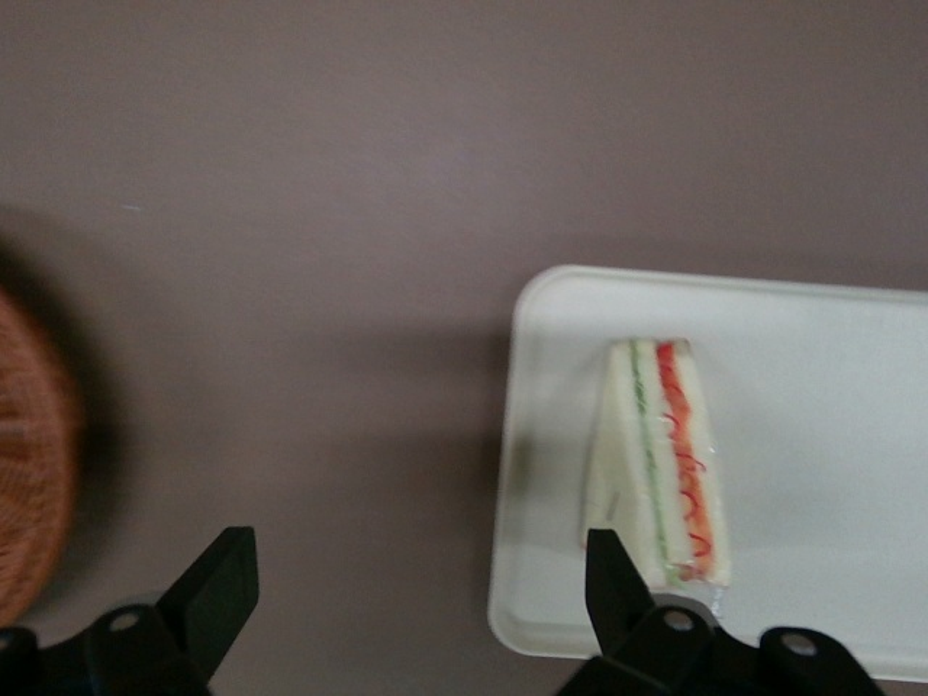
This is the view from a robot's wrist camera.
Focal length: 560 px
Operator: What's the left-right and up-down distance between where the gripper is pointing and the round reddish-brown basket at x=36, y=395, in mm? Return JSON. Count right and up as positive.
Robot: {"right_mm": -222, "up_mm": 7}
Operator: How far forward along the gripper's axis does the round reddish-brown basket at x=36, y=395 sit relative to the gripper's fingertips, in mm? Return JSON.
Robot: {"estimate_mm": 145}
